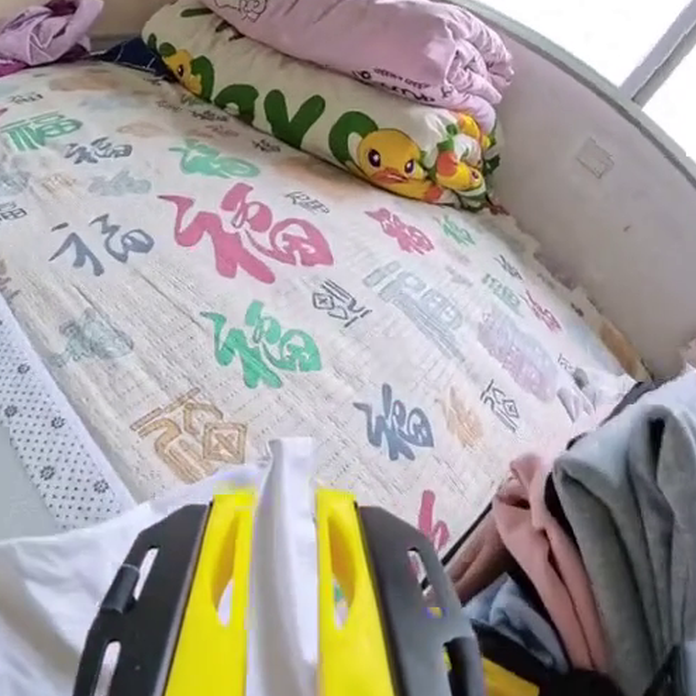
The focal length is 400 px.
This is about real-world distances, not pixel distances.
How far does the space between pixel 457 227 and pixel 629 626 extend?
0.974 m

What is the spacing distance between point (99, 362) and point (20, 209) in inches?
12.41

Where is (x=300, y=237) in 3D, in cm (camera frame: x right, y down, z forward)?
(-6.5, -16.5, 59.1)

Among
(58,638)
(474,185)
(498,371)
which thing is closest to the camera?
(58,638)

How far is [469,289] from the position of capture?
0.754 meters

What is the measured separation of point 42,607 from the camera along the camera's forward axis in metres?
0.156

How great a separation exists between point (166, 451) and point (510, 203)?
4.861 ft

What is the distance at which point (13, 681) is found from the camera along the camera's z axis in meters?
0.116

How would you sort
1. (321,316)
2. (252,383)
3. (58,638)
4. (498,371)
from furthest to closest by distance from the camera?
(498,371)
(321,316)
(252,383)
(58,638)

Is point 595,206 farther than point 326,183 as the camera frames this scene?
Yes

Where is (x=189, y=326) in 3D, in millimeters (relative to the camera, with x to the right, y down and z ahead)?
(-152, -27, 375)

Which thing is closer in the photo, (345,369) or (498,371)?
(345,369)

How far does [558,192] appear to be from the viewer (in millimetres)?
1296

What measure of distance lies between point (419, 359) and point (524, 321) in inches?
16.14

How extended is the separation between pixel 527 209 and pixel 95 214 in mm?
1370

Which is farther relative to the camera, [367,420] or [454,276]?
[454,276]

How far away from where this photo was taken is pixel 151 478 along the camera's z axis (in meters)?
0.252

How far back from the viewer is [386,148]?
845 mm

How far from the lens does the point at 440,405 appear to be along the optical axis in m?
0.465

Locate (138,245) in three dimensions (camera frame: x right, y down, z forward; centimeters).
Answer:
(-23.7, -13.5, 43.4)

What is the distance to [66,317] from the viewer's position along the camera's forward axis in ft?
1.051

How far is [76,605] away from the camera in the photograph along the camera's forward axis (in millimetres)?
168

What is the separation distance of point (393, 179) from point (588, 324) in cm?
69.8
